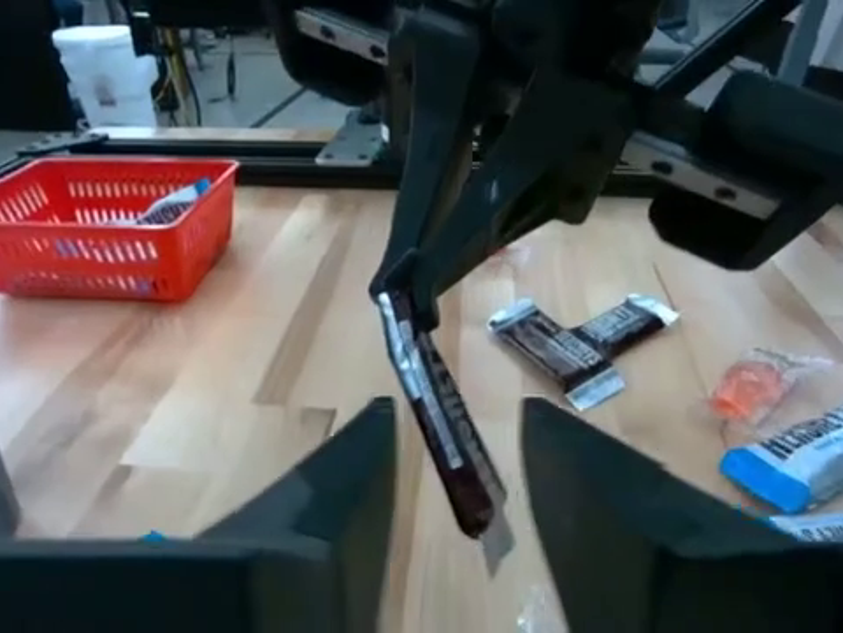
the dark brown candy bar at (557, 349) from gripper fingertips (cm) = 19
